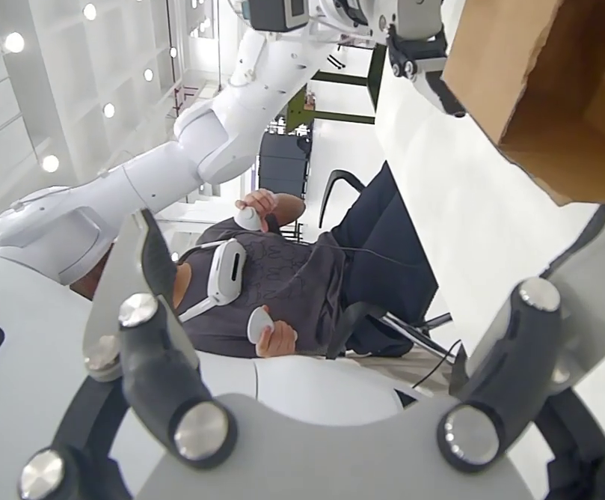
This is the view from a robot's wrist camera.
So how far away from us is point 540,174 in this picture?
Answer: ~13.2 centimeters.
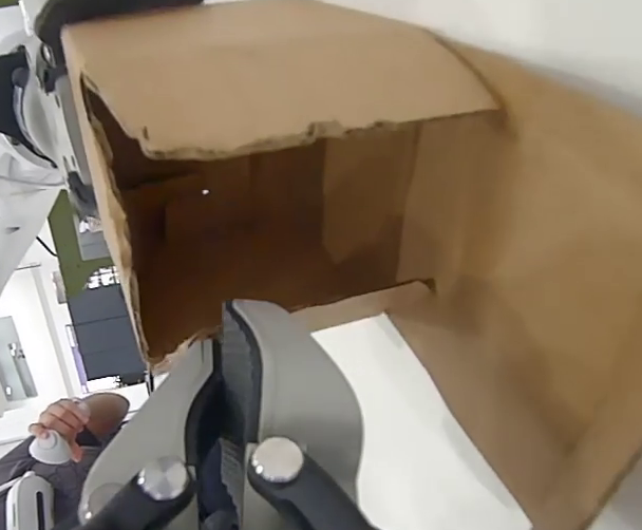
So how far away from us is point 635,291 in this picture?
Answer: ~9.2 centimeters.
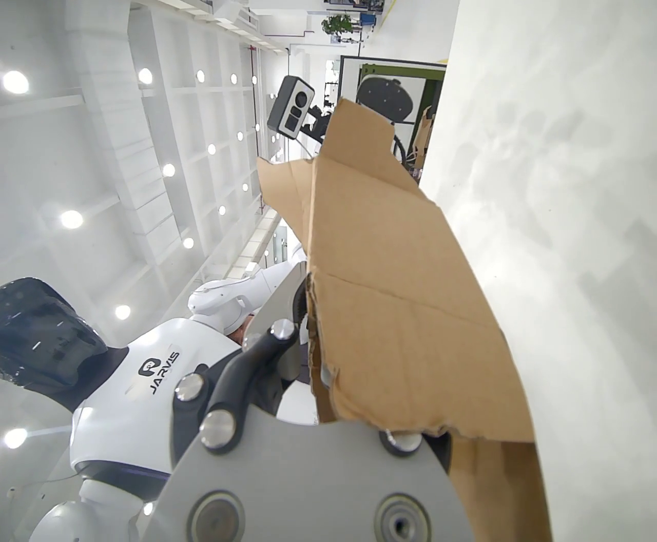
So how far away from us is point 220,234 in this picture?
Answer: ~646.3 centimeters.
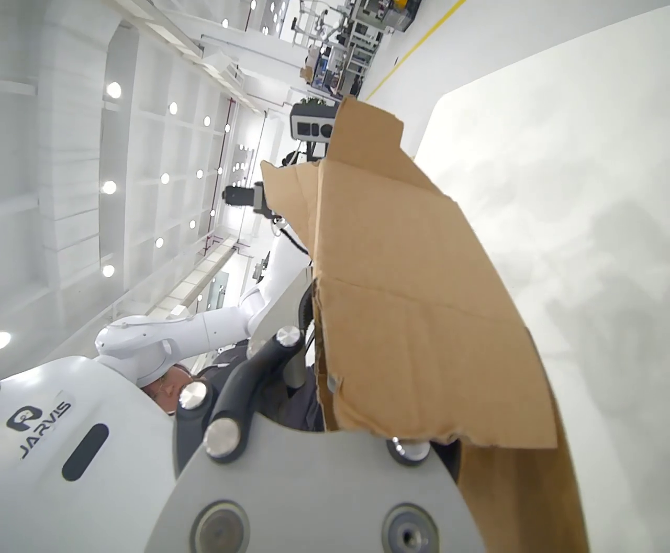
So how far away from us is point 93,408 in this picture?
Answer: ~30.1 centimeters.
